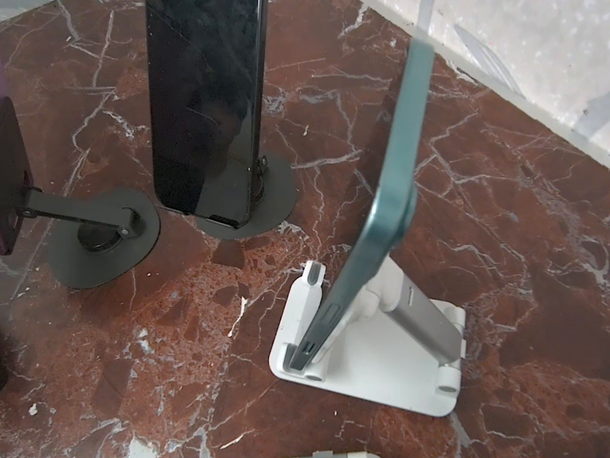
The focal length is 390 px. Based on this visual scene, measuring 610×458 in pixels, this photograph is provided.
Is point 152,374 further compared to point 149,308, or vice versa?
point 149,308

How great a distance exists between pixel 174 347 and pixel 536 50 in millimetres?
368

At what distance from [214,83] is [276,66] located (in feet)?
0.624

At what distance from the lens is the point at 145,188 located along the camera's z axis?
335 millimetres

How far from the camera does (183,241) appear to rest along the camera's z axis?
0.980ft

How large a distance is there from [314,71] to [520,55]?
190mm

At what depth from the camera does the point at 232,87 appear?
0.229 m

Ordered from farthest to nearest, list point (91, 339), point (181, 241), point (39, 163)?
point (39, 163) > point (181, 241) > point (91, 339)

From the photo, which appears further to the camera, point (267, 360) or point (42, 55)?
point (42, 55)

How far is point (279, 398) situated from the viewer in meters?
0.223

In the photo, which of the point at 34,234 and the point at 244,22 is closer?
the point at 244,22

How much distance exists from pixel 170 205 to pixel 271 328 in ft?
0.335

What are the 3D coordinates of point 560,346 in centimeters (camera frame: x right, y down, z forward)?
(15.3, 6.6, 21.6)

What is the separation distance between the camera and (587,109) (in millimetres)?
317

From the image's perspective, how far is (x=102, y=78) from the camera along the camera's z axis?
431 mm

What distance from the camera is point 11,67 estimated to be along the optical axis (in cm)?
46.5

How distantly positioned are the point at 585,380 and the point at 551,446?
0.043m

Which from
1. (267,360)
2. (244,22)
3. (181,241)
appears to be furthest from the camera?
(181,241)

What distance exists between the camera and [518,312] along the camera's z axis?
231 millimetres

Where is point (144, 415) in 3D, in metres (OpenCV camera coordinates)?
(-0.094, 0.104, 0.229)

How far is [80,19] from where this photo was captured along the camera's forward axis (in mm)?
507

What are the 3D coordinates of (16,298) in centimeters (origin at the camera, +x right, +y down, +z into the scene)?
(-20.5, 4.8, 29.0)

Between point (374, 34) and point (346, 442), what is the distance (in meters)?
0.368
